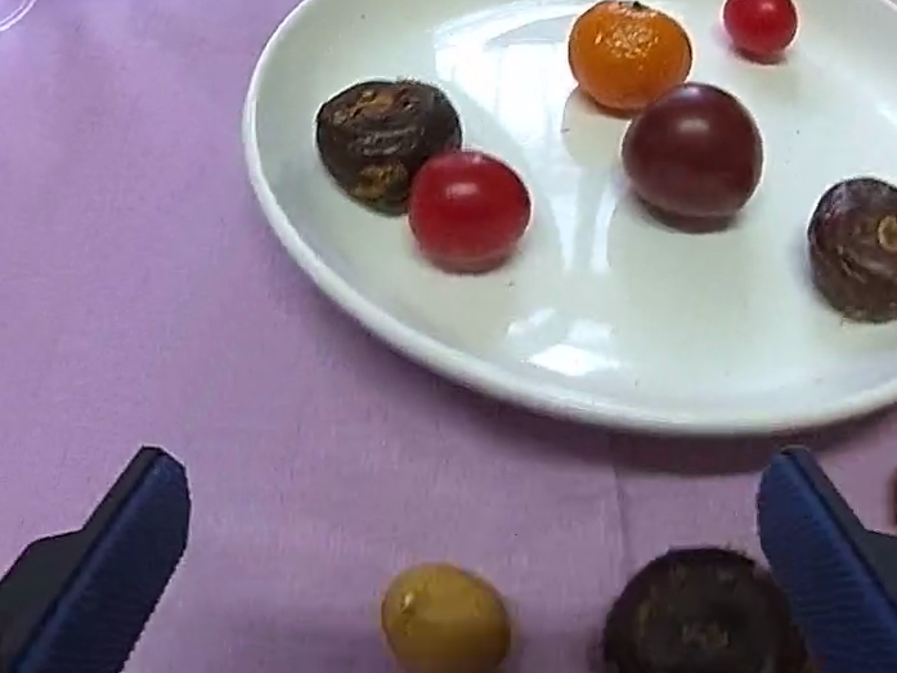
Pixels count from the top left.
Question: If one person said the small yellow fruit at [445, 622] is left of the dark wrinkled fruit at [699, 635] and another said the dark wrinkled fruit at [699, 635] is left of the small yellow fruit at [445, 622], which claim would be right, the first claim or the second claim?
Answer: The first claim

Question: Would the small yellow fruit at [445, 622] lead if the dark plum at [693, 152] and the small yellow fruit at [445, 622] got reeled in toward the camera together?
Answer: Yes

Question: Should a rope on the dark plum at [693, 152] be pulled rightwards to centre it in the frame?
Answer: No

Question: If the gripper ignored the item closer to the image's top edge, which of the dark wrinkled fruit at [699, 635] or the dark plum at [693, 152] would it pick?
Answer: The dark wrinkled fruit

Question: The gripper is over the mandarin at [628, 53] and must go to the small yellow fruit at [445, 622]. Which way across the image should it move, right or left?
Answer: Left

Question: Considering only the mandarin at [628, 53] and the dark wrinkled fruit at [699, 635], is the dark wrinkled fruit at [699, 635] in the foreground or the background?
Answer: The foreground

